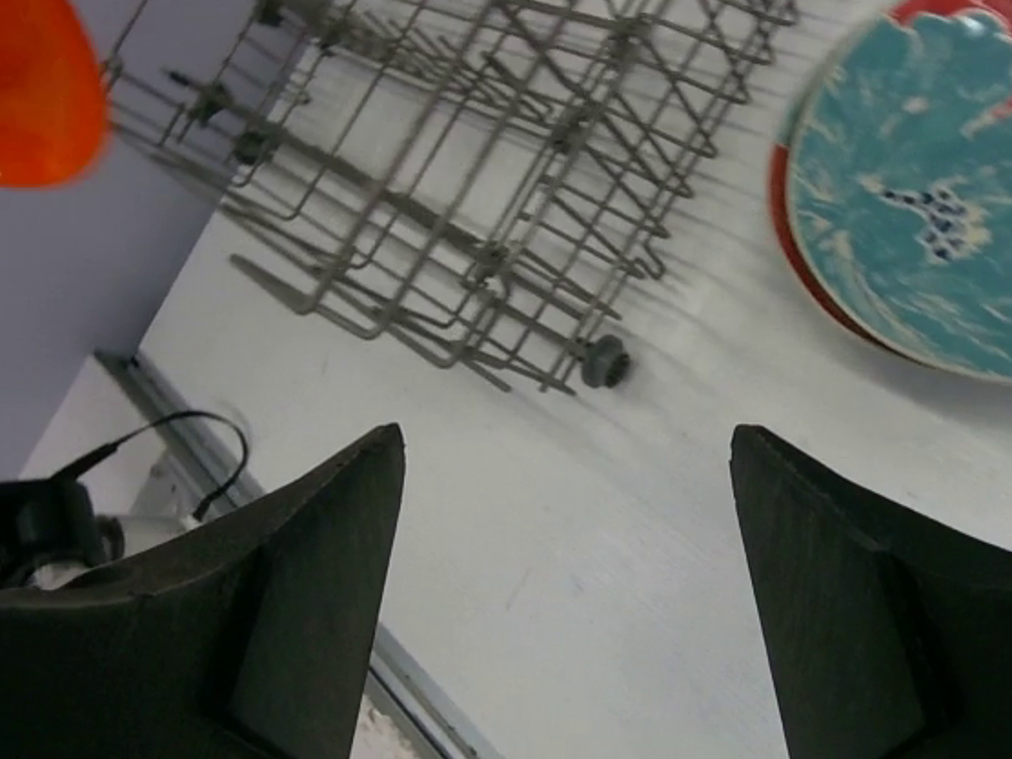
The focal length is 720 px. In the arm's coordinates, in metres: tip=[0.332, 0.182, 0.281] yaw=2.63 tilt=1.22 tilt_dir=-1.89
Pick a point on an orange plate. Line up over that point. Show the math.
Orange plate: pixel (44, 102)
Spot straight below the gripper: (817, 524)
Gap right in the image ≈ -0.147 m
Gap up in the image ≈ 0.106 m
Image right, in the arm's axes = (cos(yaw), sin(yaw)) = (cos(2.63), sin(2.63)) = (-0.872, 0.490)
Image up, in the arm's axes = (-sin(yaw), cos(yaw)) = (-0.490, -0.872)
Move = gap right × image right + gap up × image up = -0.147 × (-0.872, 0.490) + 0.106 × (-0.490, -0.872) = (0.076, -0.164) m
New position = tip + move = (0.332, 0.182) + (0.076, -0.164) = (0.408, 0.018) m
Distance to move = √(0.076² + (-0.164)²) = 0.181 m
Lined up already (within 0.02 m)? 0.181 ≥ 0.02, so no
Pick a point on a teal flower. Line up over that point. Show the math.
Teal flower: pixel (947, 212)
Spot straight below the gripper: (817, 524)
Gap right in the image ≈ 0.089 m
Gap up in the image ≈ 0.135 m
Image right, in the arm's axes = (cos(yaw), sin(yaw)) = (cos(2.63), sin(2.63)) = (-0.872, 0.490)
Image up, in the arm's axes = (-sin(yaw), cos(yaw)) = (-0.490, -0.872)
Move = gap right × image right + gap up × image up = 0.089 × (-0.872, 0.490) + 0.135 × (-0.490, -0.872) = (-0.144, -0.074) m
New position = tip + move = (0.332, 0.182) + (-0.144, -0.074) = (0.188, 0.108) m
Distance to move = √((-0.144)² + (-0.074)²) = 0.162 m
Lined up already (within 0.02 m)? 0.162 ≥ 0.02, so no
